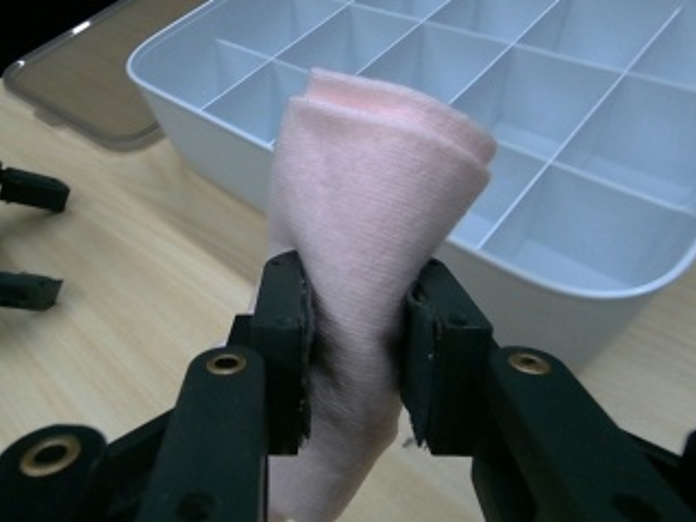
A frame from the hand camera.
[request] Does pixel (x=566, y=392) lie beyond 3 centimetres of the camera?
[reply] Yes.
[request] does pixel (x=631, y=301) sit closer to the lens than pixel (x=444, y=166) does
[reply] No.
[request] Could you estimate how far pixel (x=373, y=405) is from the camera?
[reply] Approximately 9.0 centimetres.
